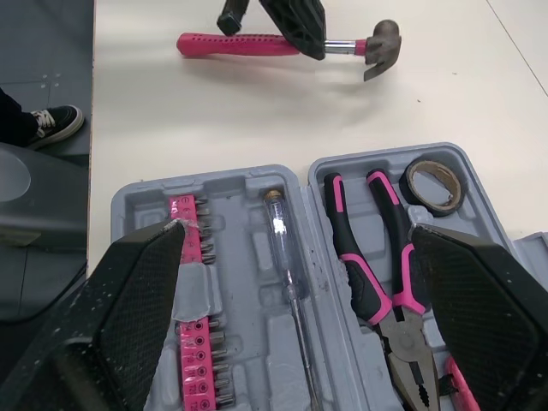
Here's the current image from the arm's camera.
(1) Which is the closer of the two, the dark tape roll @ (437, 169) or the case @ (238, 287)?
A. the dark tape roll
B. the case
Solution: B.
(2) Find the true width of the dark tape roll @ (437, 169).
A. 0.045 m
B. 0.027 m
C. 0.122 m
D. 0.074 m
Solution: A.
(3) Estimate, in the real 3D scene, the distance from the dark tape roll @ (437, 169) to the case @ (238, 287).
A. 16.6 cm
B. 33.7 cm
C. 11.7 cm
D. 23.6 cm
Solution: A.
